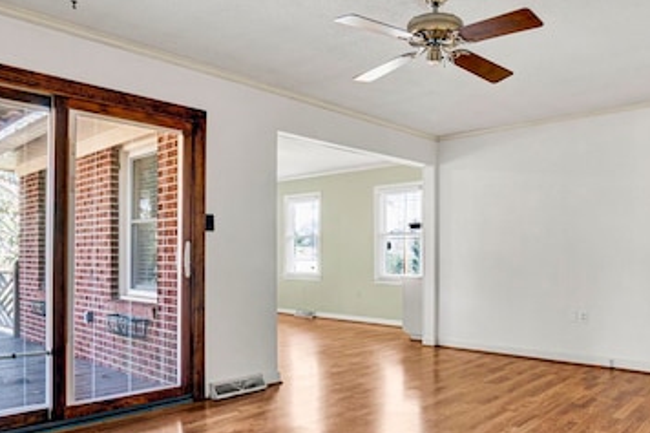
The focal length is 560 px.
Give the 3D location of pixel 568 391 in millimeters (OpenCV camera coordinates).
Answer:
(1958, 1407, 4231)

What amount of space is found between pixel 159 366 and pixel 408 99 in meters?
3.08

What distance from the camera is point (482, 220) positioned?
618 cm

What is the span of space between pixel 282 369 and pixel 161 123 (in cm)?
255

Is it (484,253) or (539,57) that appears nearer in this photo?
(539,57)

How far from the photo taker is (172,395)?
412 cm

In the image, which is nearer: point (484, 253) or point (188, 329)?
point (188, 329)

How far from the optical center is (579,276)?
5372 mm

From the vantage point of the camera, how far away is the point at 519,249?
5851 mm

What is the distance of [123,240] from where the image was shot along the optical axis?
163 inches

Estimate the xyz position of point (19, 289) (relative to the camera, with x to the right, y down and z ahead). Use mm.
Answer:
(-1872, 464, 3565)

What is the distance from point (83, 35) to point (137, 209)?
119cm

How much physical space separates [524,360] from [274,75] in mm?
3691

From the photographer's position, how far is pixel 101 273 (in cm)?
397

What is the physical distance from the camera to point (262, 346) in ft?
15.2

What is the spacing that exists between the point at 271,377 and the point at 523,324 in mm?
2801

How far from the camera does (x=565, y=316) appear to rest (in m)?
5.44

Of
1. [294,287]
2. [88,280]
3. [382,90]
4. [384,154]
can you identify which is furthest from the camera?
[294,287]

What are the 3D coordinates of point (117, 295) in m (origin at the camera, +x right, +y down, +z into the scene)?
(-1.47, 0.57, 4.08)

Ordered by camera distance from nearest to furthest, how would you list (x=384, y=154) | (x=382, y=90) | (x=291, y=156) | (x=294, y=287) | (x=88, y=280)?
1. (x=88, y=280)
2. (x=382, y=90)
3. (x=384, y=154)
4. (x=291, y=156)
5. (x=294, y=287)

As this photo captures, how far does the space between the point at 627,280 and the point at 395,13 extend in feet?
11.3

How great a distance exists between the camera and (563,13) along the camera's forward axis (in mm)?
3282
